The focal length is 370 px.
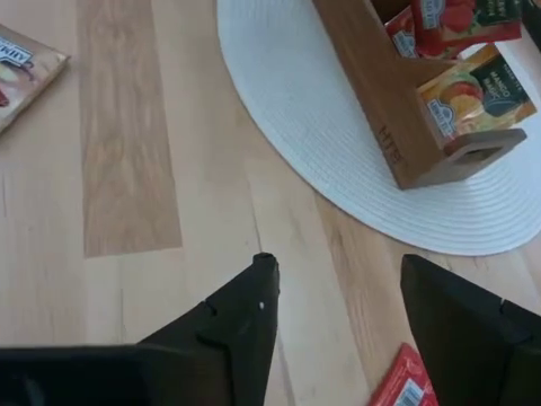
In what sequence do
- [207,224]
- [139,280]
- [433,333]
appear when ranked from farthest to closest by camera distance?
[207,224]
[139,280]
[433,333]

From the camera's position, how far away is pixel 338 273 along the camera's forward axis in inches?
8.73

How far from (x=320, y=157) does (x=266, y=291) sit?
0.182 meters

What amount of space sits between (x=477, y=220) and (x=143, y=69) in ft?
0.879

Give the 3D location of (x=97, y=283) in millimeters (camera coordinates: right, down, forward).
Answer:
(-81, 38, 181)

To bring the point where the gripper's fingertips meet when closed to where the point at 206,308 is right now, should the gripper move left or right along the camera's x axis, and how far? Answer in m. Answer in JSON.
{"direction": "left", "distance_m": 0.034}

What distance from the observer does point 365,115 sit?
0.287 meters

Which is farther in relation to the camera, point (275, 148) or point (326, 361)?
point (275, 148)

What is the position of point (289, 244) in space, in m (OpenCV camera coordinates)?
(0.012, 0.025, 0.220)

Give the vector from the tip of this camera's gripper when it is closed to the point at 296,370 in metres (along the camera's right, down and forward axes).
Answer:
(-0.007, 0.069, 0.083)

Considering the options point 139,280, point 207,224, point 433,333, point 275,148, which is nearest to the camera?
point 433,333

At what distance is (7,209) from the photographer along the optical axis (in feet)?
0.602

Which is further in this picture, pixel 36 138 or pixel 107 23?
pixel 107 23

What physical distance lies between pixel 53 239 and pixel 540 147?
427 mm

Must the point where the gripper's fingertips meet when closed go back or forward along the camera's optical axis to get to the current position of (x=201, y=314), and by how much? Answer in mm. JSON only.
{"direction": "back", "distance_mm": 37}

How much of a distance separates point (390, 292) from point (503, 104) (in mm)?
162

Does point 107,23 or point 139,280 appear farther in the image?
point 107,23

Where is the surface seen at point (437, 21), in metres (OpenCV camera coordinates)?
(0.128, -0.138, 0.266)

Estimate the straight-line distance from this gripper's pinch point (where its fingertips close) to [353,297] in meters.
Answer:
0.120

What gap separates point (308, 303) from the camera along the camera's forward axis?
0.681ft

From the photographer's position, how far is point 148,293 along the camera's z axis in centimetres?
18.6

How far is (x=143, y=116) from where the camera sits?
227 mm

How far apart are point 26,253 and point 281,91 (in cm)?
18.3

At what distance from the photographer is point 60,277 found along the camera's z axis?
17.8 centimetres

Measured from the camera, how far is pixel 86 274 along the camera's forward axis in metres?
0.181

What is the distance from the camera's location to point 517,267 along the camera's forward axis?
27.2 cm

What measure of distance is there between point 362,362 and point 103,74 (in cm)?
22.9
